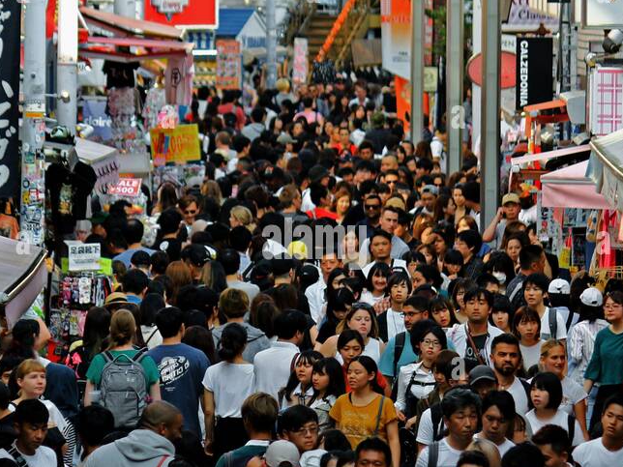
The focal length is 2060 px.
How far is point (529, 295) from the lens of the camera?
1493 cm

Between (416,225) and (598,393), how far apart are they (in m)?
10.4

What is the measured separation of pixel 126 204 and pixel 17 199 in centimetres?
806

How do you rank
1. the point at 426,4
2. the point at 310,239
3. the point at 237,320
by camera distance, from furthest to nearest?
the point at 426,4 > the point at 310,239 > the point at 237,320

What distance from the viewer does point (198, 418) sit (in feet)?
44.2

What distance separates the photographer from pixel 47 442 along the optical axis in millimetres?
11794

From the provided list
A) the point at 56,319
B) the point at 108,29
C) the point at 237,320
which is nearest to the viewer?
the point at 237,320

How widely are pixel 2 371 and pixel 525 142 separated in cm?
1990

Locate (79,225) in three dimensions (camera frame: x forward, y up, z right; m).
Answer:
(23.20, 0.09, -2.60)

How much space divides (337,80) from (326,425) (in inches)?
2418

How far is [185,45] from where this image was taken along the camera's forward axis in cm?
3579

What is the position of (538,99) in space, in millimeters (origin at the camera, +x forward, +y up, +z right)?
(32501, 2113, 3566)

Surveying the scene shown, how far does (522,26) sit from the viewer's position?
3880cm

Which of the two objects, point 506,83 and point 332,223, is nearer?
point 332,223

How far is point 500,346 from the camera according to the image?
41.9ft

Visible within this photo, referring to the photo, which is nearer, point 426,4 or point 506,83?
point 506,83

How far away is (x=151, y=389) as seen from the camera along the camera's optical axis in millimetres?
13159

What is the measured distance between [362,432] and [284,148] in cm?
2620

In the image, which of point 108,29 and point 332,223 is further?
point 108,29

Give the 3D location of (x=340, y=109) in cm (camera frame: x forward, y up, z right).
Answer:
(5727, 343, 79)

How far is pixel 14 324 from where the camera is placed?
14.3 meters

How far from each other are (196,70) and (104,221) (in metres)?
39.5

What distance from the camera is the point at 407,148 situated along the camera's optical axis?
40432mm
